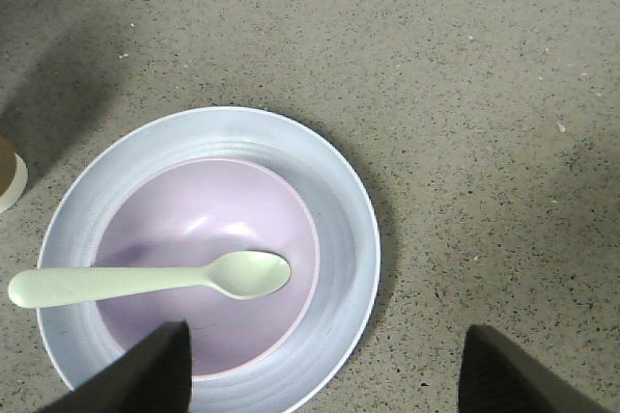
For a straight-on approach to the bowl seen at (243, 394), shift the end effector 2.1 in left and 5.4 in down.
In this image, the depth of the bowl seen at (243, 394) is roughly 12.5 in.
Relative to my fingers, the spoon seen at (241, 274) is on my left.
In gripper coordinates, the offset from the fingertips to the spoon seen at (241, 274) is 2.2 in left, 3.0 in down and 7.9 in forward.
